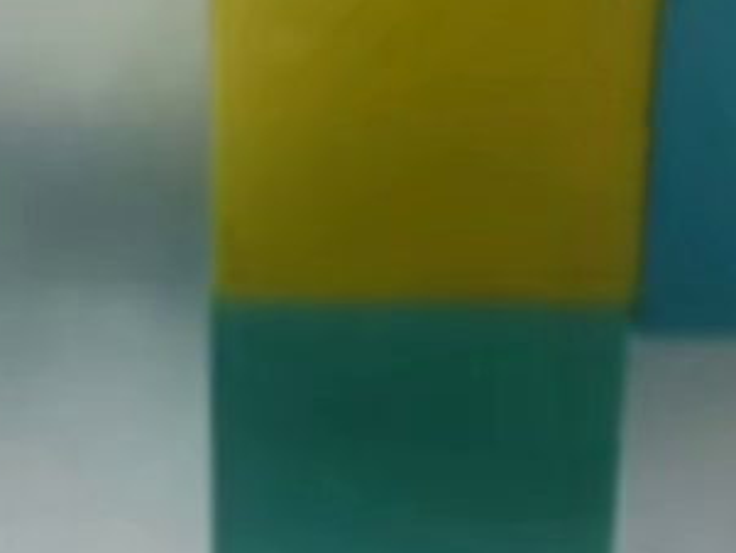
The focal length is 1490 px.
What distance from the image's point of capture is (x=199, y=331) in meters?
0.180

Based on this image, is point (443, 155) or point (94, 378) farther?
point (94, 378)

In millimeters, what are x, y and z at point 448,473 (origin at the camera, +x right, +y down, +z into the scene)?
(7, 18, 141)

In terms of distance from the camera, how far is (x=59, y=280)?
0.177 m

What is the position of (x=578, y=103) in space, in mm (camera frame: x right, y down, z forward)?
(18, -15, 133)

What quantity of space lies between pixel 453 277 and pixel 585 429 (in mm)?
19

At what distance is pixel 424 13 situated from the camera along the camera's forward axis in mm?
130

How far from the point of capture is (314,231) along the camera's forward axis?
135mm

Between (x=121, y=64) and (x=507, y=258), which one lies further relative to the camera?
(x=121, y=64)

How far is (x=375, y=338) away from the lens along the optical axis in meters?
0.137

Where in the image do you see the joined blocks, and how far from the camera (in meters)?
(431, 272), 0.136 meters

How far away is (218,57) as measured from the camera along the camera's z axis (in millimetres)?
131

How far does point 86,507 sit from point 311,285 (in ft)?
0.212

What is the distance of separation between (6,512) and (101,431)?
17 millimetres

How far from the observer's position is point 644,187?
135 millimetres

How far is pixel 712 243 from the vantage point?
0.449 feet

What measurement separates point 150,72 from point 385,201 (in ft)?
0.158
